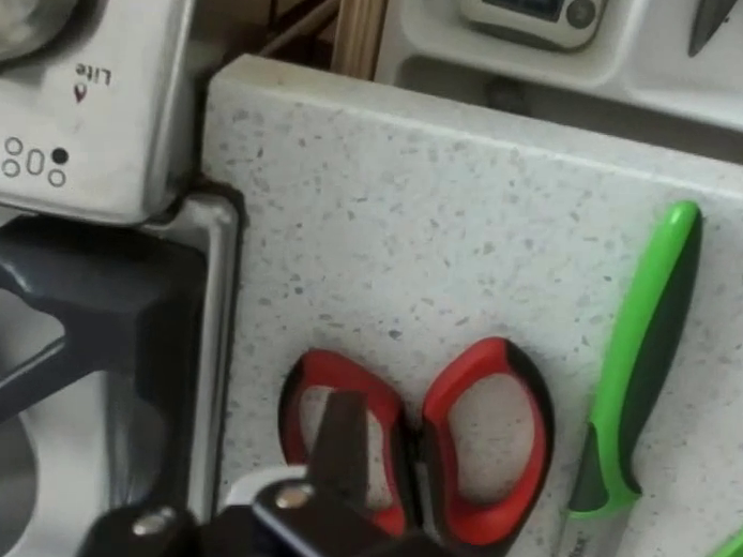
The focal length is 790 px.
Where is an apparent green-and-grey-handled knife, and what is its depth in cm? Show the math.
Location: (650, 321)
Endpoints: (596, 391), (653, 406)
Size in pixels = sqrt((653 - 596)**2 + (406 - 391)**2) = 59 px
Actual size ~ 1.9 cm
Depth = focal length * actual size / size in pixels = 790 * 1.9 / 59 = 25.4 cm
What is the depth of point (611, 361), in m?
0.24
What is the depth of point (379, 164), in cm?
22.9
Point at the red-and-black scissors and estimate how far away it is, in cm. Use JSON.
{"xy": [474, 528], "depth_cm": 28.3}
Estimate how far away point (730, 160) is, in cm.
35.0
